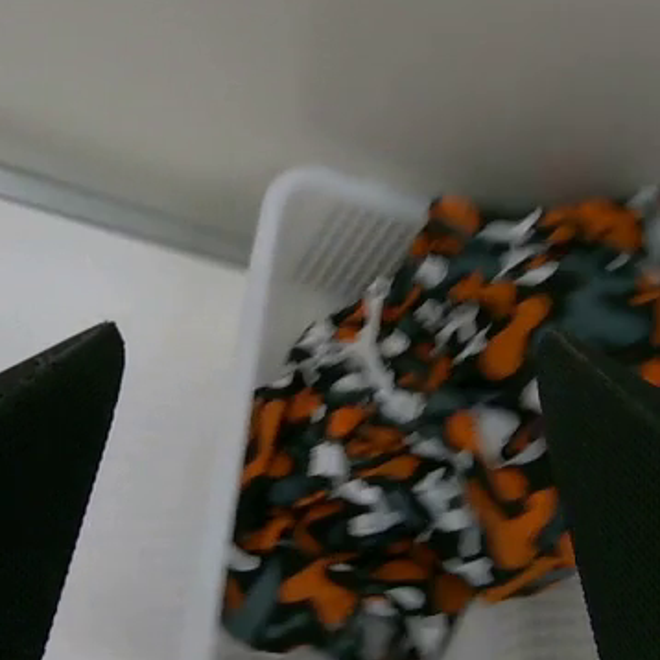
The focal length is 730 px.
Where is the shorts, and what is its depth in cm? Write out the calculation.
Location: (469, 441)
Edges: (292, 650), (617, 198)
Span in pixels = sqrt((617 - 292)^2 + (650 - 198)^2) = 557 px
Actual span: about 32.4 cm
Depth = focal length * actual span / span in pixels = 730 * 32.4 / 557 = 42.5 cm
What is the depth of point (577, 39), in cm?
35.1
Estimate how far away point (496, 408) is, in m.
0.419
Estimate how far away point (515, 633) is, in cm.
48.4
